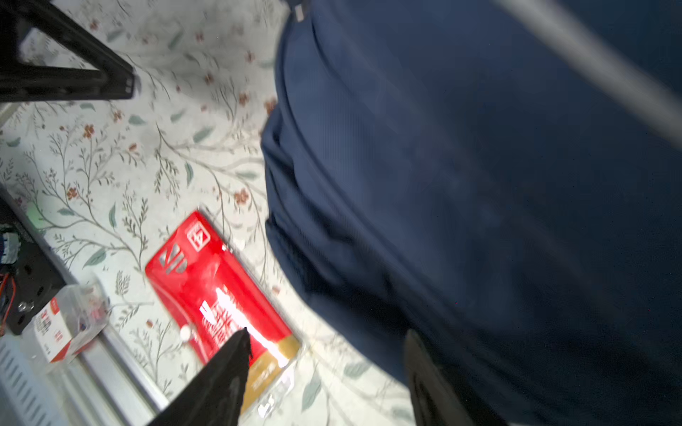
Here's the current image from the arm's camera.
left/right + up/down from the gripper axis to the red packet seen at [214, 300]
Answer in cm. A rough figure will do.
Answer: 10cm left, 8cm down
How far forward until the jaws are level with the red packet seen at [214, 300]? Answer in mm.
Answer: about 96mm
